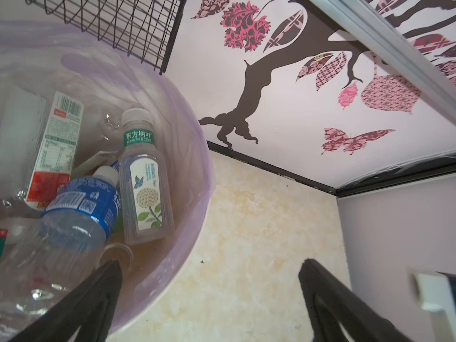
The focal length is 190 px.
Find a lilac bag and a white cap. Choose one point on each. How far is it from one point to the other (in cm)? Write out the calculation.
Lilac bag: pixel (36, 55), depth ~ 19.8 cm
White cap: pixel (135, 114), depth ~ 26.3 cm
Difference in the image plane ~ 8.9 cm
Depth difference = 26.3 - 19.8 = 6.5 cm
Total distance = sqrt(difference in the image plane**2 + depth difference**2) = sqrt(8.9**2 + 6.5**2) = 11.0 cm
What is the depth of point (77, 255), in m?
0.172
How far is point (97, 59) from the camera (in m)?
0.222
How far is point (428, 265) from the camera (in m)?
0.559
